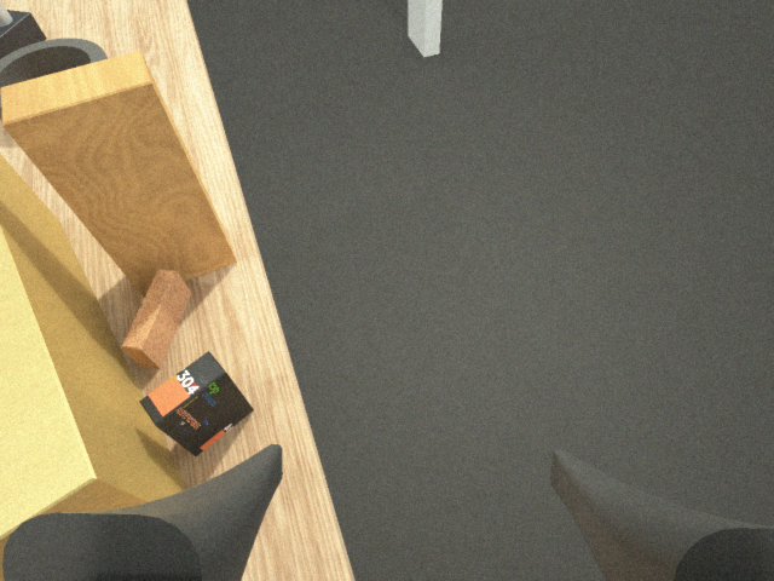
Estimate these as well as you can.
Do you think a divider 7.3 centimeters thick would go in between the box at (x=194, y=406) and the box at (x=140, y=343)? Nope
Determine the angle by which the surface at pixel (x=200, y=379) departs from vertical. Around 89 deg
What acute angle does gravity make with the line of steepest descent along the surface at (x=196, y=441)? Around 0 deg
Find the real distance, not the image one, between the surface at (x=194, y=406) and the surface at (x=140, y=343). Around 6.5 centimeters
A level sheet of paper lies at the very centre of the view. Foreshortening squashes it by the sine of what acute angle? Around 56 deg
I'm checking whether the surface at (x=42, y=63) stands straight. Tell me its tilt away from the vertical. Around 0 deg
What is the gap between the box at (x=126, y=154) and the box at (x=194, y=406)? Around 8.9 centimeters
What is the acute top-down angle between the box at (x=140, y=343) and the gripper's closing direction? Around 84 deg
